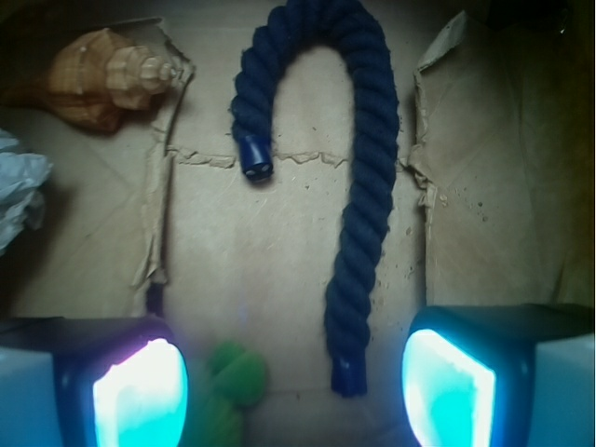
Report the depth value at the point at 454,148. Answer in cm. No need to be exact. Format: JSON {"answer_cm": 13}
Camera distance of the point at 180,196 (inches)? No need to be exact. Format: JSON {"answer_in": 5}
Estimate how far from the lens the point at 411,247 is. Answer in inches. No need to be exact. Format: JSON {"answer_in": 5}
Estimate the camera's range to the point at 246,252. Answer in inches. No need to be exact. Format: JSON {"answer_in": 5}
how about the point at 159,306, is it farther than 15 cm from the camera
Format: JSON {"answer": false}
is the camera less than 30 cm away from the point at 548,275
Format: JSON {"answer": true}
